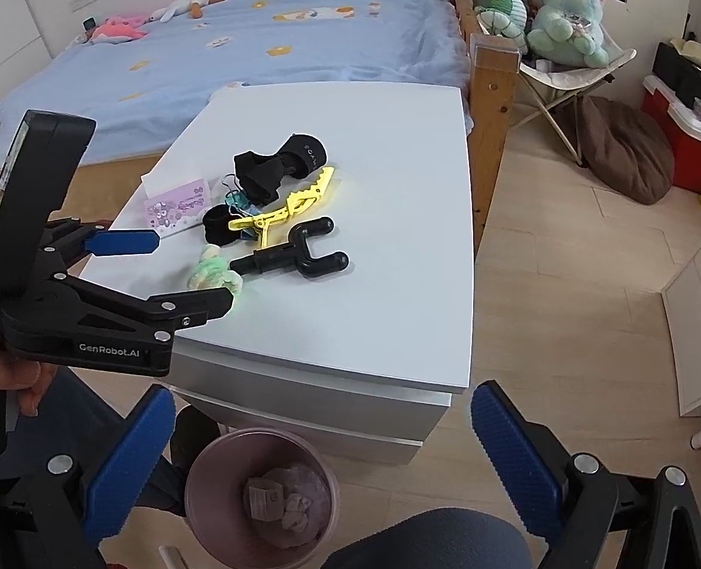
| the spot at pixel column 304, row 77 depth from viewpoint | 545mm |
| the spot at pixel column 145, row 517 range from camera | 546mm |
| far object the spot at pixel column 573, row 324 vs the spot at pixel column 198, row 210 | the spot at pixel column 573, row 324 |
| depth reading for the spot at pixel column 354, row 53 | 684mm |
